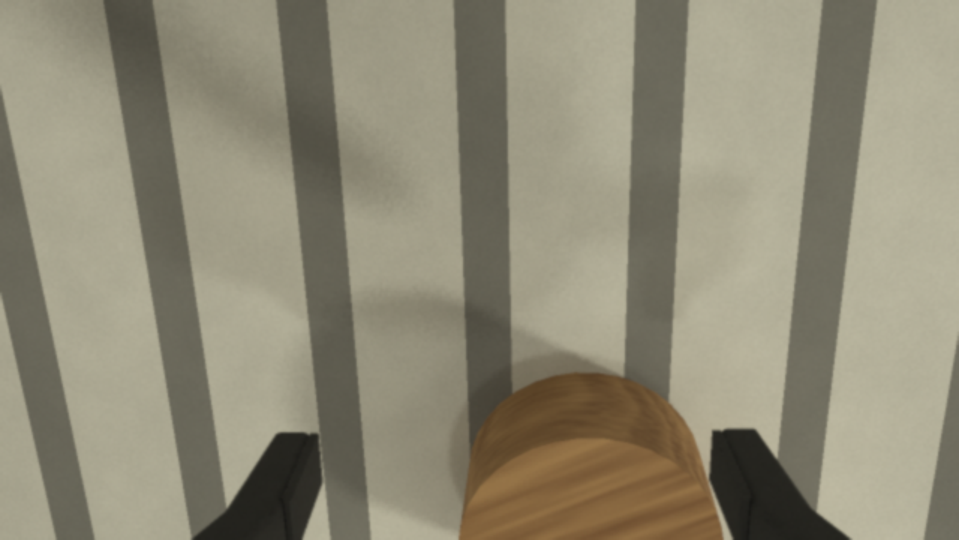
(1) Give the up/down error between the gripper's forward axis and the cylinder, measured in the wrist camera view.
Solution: down: 15mm
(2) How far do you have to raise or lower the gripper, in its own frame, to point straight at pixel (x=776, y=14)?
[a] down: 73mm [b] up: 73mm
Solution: [b]
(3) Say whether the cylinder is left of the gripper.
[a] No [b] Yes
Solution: [a]
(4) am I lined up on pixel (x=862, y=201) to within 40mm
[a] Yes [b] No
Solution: [b]
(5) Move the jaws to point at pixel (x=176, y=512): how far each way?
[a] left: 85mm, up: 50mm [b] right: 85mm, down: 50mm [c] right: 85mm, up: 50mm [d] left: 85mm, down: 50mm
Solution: [d]
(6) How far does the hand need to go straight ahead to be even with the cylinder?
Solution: 22mm
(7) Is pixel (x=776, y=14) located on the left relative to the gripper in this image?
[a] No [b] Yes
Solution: [a]
